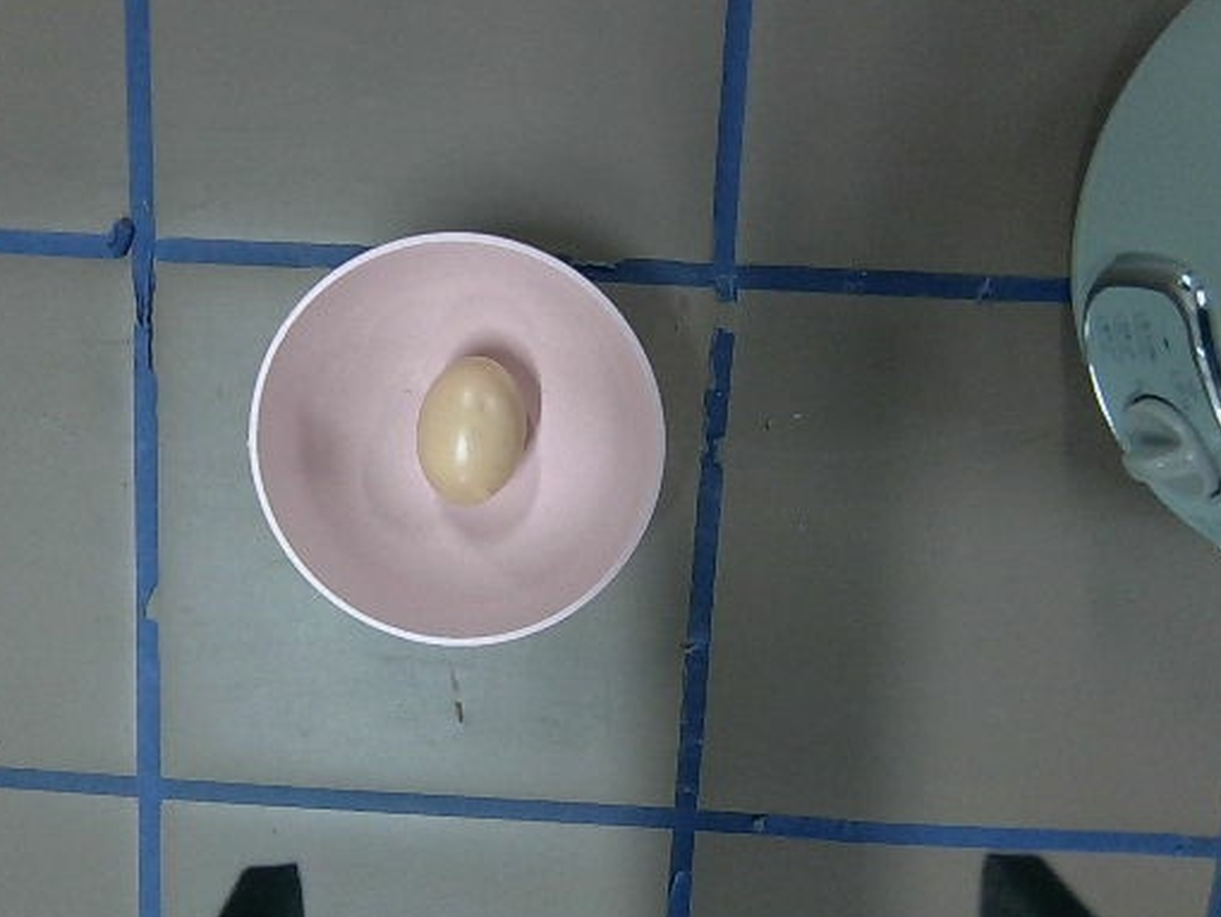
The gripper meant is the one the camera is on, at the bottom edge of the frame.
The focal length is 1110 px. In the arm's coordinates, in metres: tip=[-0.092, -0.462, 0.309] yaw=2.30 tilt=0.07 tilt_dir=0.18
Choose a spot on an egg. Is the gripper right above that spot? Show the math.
Egg: pixel (475, 427)
Going straight down, the gripper lands at: (606, 529)
Offset right in the picture ≈ -0.050 m
Offset up in the picture ≈ 0.038 m
Picture right, in the arm's axes = (cos(yaw), sin(yaw)) = (cos(2.30), sin(2.30)) = (-0.666, 0.746)
Picture up, in the arm's axes = (-sin(yaw), cos(yaw)) = (-0.746, -0.666)
Move = offset right * picture right + offset up * picture up = -0.050 * (-0.666, 0.746) + 0.038 * (-0.746, -0.666) = (0.005, -0.063) m
New position = tip + move = (-0.092, -0.462) + (0.005, -0.063) = (-0.087, -0.525) m
Length of the move = sqrt(0.005^2 + (-0.063)^2) = 0.063 m
Lined up (within 0.02 m)? 0.063 >= 0.02, so no
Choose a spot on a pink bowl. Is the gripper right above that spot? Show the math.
Pink bowl: pixel (432, 571)
Going straight down, the gripper lands at: (606, 529)
Offset right in the picture ≈ -0.070 m
Offset up in the picture ≈ -0.022 m
Picture right, in the arm's axes = (cos(yaw), sin(yaw)) = (cos(2.30), sin(2.30)) = (-0.666, 0.746)
Picture up, in the arm's axes = (-sin(yaw), cos(yaw)) = (-0.746, -0.666)
Move = offset right * picture right + offset up * picture up = -0.070 * (-0.666, 0.746) + (-0.022) * (-0.746, -0.666) = (0.063, -0.038) m
New position = tip + move = (-0.092, -0.462) + (0.063, -0.038) = (-0.029, -0.500) m
Length of the move = sqrt(0.063^2 + (-0.038)^2) = 0.074 m
Lined up (within 0.02 m)? 0.074 >= 0.02, so no
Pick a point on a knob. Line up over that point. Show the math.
Knob: pixel (1167, 458)
Going straight down, the gripper lands at: (606, 529)
Offset right in the picture ≈ 0.182 m
Offset up in the picture ≈ 0.032 m
Picture right, in the arm's axes = (cos(yaw), sin(yaw)) = (cos(2.30), sin(2.30)) = (-0.666, 0.746)
Picture up, in the arm's axes = (-sin(yaw), cos(yaw)) = (-0.746, -0.666)
Move = offset right * picture right + offset up * picture up = 0.182 * (-0.666, 0.746) + 0.032 * (-0.746, -0.666) = (-0.145, 0.114) m
New position = tip + move = (-0.092, -0.462) + (-0.145, 0.114) = (-0.237, -0.348) m
Length of the move = sqrt((-0.145)^2 + 0.114^2) = 0.184 m
Lined up already (within 0.02 m)? 0.184 >= 0.02, so no
